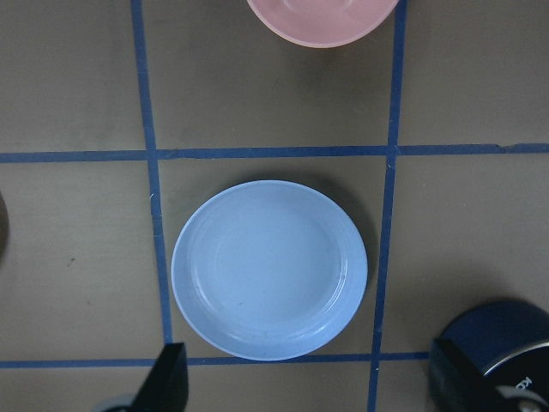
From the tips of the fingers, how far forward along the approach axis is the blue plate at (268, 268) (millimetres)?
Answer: 266 millimetres.
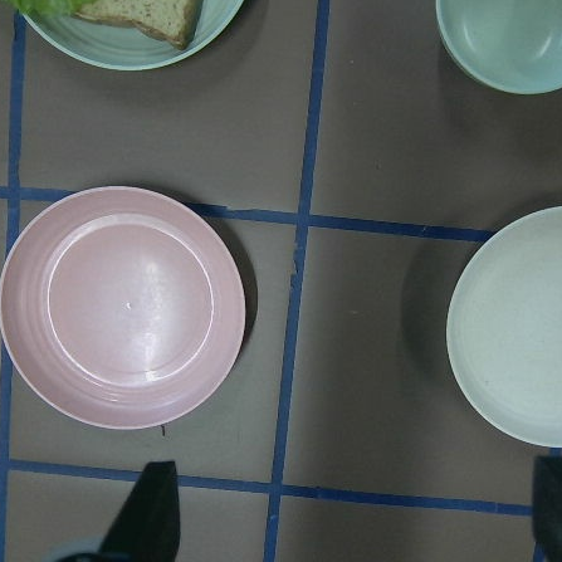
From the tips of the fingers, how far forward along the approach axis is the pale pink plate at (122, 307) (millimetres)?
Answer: 339 millimetres.
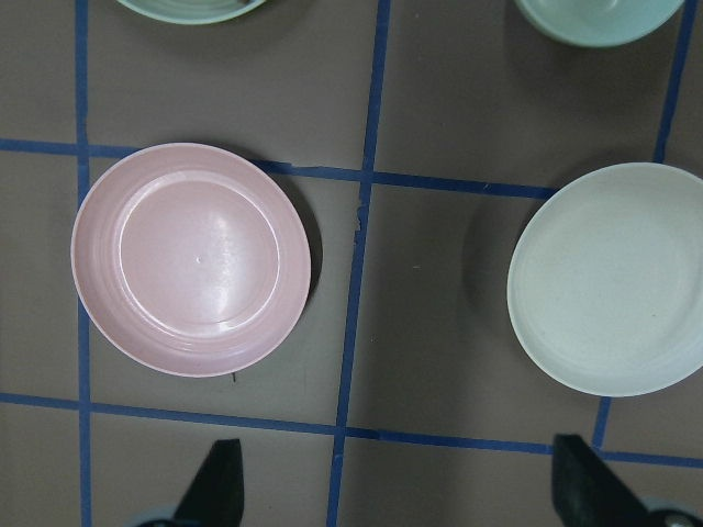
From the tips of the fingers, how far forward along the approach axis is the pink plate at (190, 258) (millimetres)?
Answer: 297 millimetres.
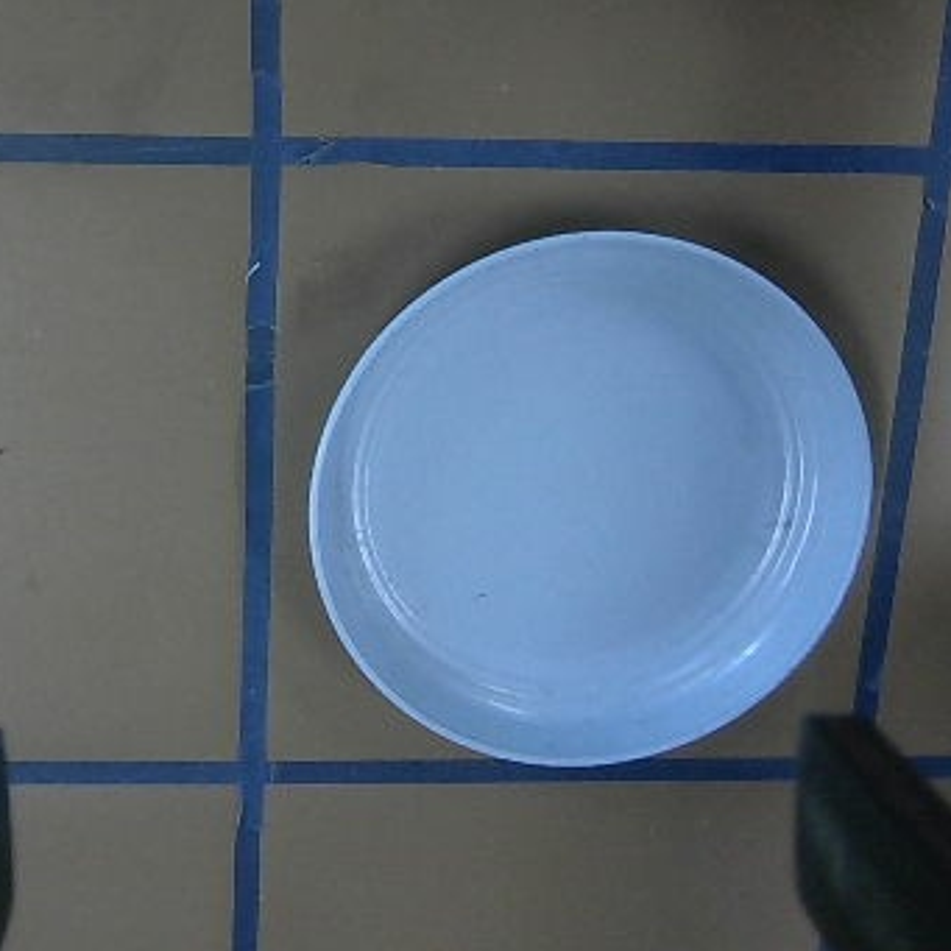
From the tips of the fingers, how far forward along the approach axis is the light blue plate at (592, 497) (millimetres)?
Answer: 315 millimetres.
